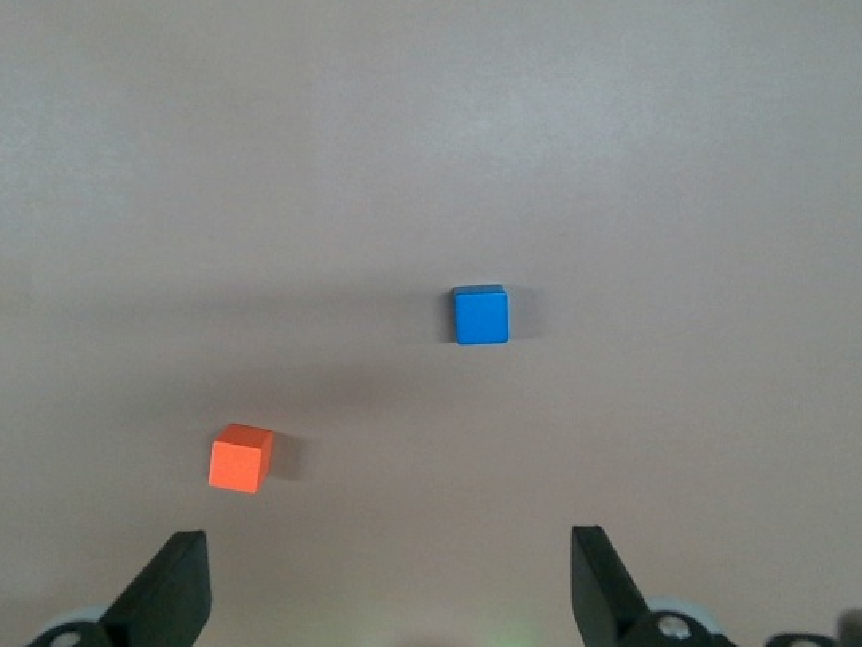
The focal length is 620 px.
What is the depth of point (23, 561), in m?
0.70
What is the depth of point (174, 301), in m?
0.64
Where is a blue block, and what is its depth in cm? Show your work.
Position in the image: (481, 306)
Edges: (479, 285), (483, 342)
Apparent size = sqrt((483 - 479)^2 + (342 - 285)^2) = 57 px
Actual size: about 5.5 cm
Distance from the camera = focal length * actual size / apparent size = 620 * 5.5 / 57 = 59.8 cm
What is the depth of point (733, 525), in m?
0.67
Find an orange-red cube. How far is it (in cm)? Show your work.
Position in the image: (241, 453)
Edges: (235, 489), (246, 426)
Apparent size = sqrt((246 - 235)^2 + (489 - 426)^2) = 64 px
Actual size: about 6.5 cm
Distance from the camera = focal length * actual size / apparent size = 620 * 6.5 / 64 = 63.0 cm
